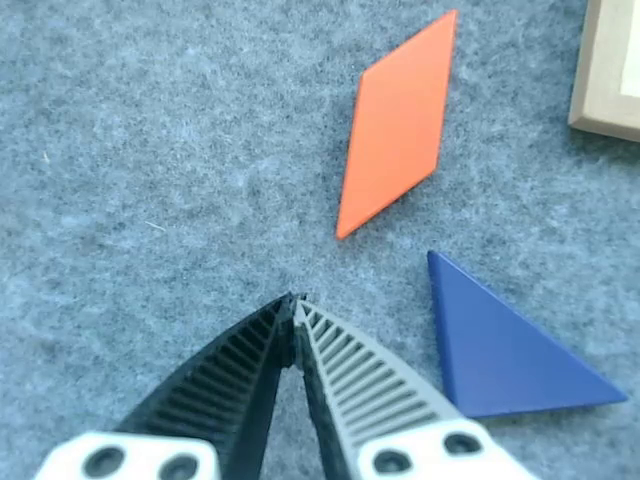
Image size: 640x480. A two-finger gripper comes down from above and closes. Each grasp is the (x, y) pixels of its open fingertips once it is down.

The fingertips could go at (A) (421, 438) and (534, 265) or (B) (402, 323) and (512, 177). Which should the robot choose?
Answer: A

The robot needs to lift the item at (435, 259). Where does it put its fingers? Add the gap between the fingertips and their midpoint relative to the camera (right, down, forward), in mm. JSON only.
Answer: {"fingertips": [[434, 437], [547, 287]], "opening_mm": 53, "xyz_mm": [48, 34, 127]}

